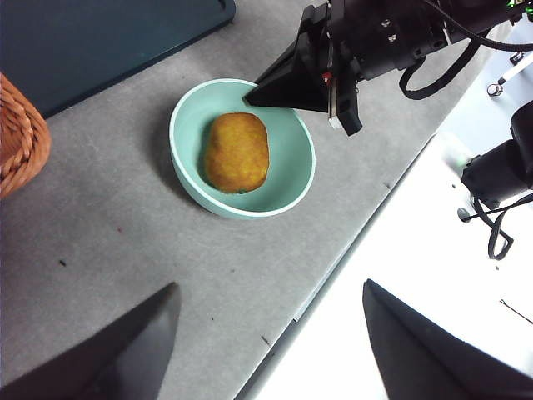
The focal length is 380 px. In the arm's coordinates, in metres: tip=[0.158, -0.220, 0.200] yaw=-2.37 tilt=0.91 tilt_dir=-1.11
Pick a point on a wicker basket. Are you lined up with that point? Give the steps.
Wicker basket: at (25, 145)
Where the gripper would land, going straight down: (183, 354)
Error right in the picture: about -0.114 m
Error up in the picture: about 0.102 m
Picture right, in the arm's axes = (cos(yaw), sin(yaw)) = (cos(-2.37), sin(-2.37)) = (-0.717, -0.697)
Picture up, in the arm's axes = (-sin(yaw), cos(yaw)) = (0.697, -0.717)
Move = error right * picture right + error up * picture up = -0.114 * (-0.717, -0.697) + 0.102 * (0.697, -0.717) = (0.153, 0.006) m
Goal = tip + move = (0.158, -0.220) + (0.153, 0.006) = (0.311, -0.214) m
Distance to move = sqrt(0.153^2 + 0.006^2) = 0.153 m
Lined up (within 0.02 m)? 0.153 >= 0.02, so no
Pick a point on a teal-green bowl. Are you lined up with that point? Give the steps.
Teal-green bowl: at (215, 97)
Where the gripper would land, going straight down: (183, 354)
Error right in the picture: about -0.003 m
Error up in the picture: about 0.195 m
Picture right, in the arm's axes = (cos(yaw), sin(yaw)) = (cos(-2.37), sin(-2.37)) = (-0.717, -0.697)
Picture up, in the arm's axes = (-sin(yaw), cos(yaw)) = (0.697, -0.717)
Move = error right * picture right + error up * picture up = -0.003 * (-0.717, -0.697) + 0.195 * (0.697, -0.717) = (0.138, -0.138) m
Goal = tip + move = (0.158, -0.220) + (0.138, -0.138) = (0.296, -0.358) m
Distance to move = sqrt(0.138^2 + (-0.138)^2) = 0.195 m
Lined up (within 0.02 m)? 0.195 >= 0.02, so no
